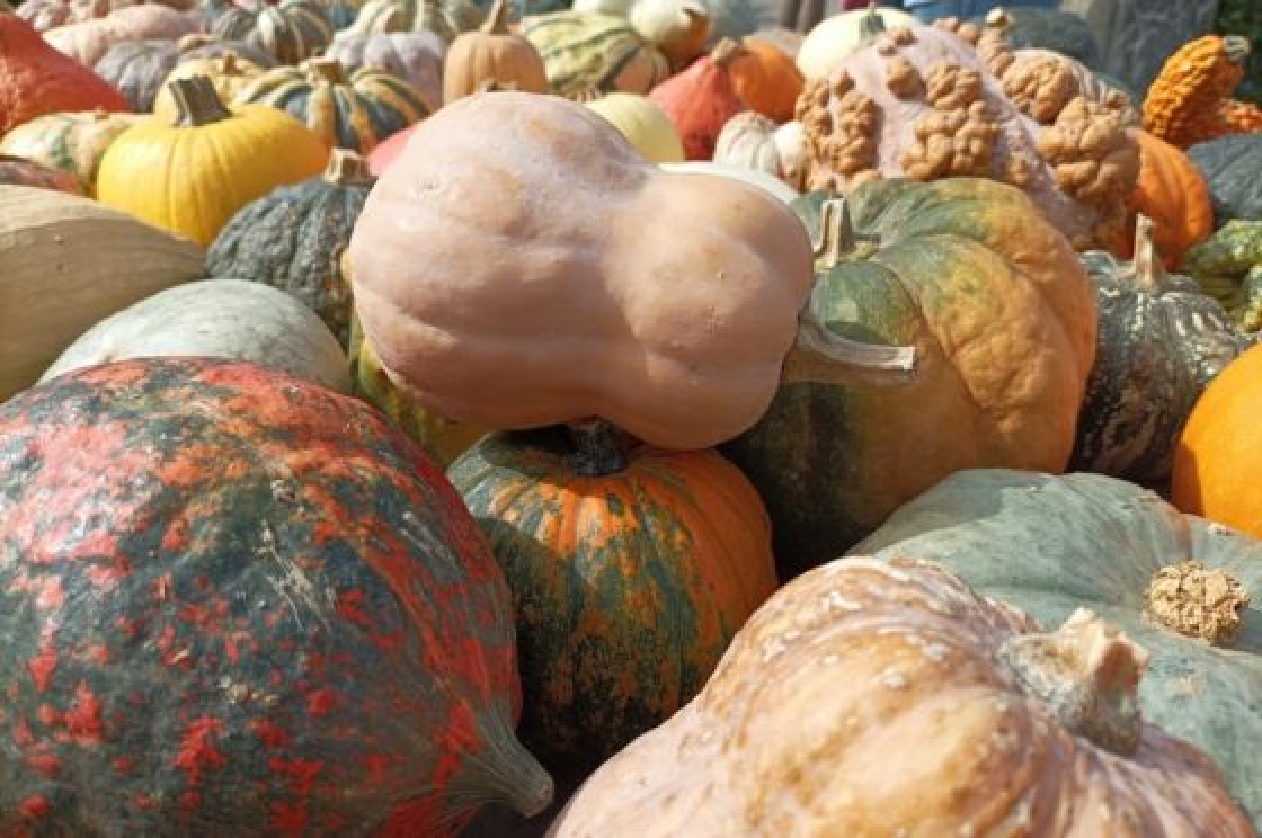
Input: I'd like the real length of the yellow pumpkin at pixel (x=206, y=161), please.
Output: 17 cm
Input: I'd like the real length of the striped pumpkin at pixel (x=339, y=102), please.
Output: 18 cm
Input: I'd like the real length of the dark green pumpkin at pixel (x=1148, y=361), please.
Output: 16 cm
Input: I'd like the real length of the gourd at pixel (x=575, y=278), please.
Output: 28 cm
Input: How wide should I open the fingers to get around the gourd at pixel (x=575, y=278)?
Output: 15 cm
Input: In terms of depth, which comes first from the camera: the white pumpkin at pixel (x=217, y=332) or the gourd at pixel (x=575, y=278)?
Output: the gourd
